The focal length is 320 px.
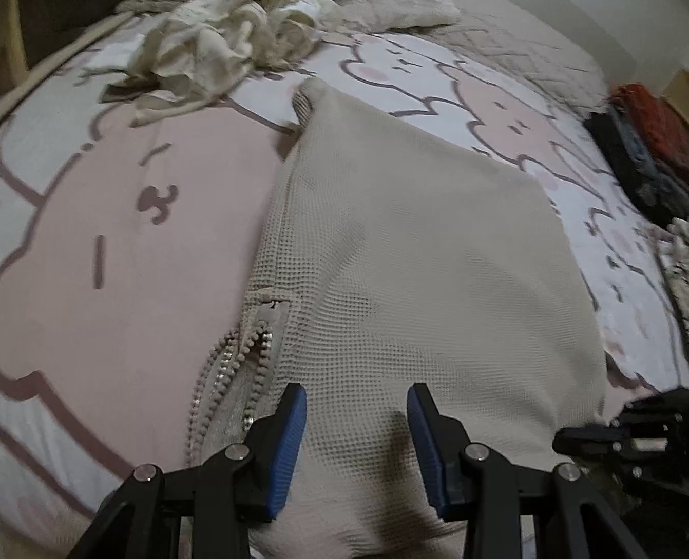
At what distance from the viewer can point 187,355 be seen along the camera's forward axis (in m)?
0.13

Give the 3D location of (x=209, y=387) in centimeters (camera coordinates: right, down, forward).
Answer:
(-5.6, 4.3, 11.6)

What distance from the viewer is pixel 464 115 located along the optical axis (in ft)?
1.25

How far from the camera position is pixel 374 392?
12.2 cm

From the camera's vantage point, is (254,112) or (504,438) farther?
(254,112)

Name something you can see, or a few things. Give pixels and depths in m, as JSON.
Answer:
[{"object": "zipper", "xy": [234, 371], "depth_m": 0.114}, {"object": "beige waffle-knit garment", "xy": [408, 279], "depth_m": 0.165}]

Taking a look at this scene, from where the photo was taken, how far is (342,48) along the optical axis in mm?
432

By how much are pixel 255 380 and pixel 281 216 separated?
7.5cm

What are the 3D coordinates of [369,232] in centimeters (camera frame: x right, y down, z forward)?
(1.4, -2.6, 17.0)

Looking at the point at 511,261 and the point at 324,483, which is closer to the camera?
the point at 324,483

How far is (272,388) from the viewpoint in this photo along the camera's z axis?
110mm

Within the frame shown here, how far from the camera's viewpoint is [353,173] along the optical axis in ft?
0.60

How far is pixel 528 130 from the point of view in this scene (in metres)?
0.43

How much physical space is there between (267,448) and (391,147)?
0.22 m

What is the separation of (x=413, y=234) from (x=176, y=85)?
257mm

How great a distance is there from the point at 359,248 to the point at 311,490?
0.375ft

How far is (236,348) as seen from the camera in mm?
120

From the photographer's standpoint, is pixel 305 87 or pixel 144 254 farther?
pixel 305 87
